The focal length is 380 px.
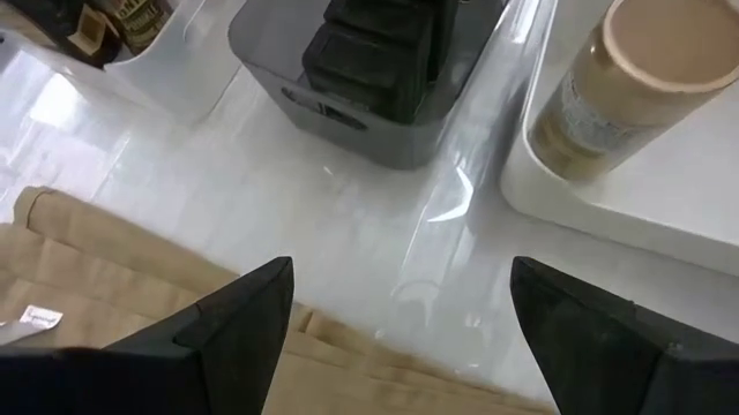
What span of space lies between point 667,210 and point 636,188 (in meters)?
0.023

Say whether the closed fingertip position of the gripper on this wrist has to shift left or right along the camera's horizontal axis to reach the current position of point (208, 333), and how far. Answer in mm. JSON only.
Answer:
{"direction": "left", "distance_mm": 37}

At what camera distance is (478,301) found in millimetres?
240

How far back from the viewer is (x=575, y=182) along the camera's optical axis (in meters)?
0.241

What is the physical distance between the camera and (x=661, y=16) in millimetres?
160

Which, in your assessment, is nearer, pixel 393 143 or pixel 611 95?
pixel 611 95

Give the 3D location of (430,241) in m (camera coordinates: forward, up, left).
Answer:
(0.254, -0.021, -0.039)

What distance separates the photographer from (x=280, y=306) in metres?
0.092

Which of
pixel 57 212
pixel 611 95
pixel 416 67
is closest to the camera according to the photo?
pixel 611 95

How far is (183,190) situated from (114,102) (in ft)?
0.351

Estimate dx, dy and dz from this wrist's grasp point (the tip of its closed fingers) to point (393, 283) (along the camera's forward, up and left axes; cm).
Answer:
(13.8, -2.9, -0.4)

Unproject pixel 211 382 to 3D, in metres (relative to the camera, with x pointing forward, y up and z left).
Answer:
(0.062, -0.028, 0.027)

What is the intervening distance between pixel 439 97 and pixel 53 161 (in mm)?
308

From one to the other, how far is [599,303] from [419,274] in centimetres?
17.5

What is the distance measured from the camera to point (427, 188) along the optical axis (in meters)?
0.264

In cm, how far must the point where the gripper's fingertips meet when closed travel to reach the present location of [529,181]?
12.4

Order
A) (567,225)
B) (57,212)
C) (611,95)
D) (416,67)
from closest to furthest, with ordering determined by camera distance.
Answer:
1. (611,95)
2. (416,67)
3. (567,225)
4. (57,212)

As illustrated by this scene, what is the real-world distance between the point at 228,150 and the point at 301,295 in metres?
0.126

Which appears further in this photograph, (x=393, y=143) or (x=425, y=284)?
(x=425, y=284)

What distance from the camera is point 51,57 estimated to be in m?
0.279

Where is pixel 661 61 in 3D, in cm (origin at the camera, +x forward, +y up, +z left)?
(15.4, 6.2, -12.0)

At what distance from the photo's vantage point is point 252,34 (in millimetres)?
221

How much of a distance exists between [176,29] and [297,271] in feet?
0.556

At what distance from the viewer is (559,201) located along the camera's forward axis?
0.673 feet

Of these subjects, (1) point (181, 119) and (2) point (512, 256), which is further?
(1) point (181, 119)

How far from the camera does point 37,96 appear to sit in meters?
0.314

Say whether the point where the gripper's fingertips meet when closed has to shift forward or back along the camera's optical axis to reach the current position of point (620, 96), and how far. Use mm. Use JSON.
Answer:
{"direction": "forward", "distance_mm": 52}
